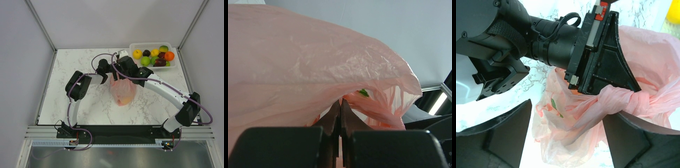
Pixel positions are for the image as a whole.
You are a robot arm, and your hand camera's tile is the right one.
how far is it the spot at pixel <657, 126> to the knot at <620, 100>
around 1.6 inches
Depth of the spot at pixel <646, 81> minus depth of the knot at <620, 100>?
around 1.8 inches
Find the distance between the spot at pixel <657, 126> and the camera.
around 3.1 inches
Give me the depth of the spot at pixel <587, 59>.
around 6.2 inches
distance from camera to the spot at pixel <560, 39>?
around 6.2 inches
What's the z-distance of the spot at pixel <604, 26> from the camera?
around 5.9 inches
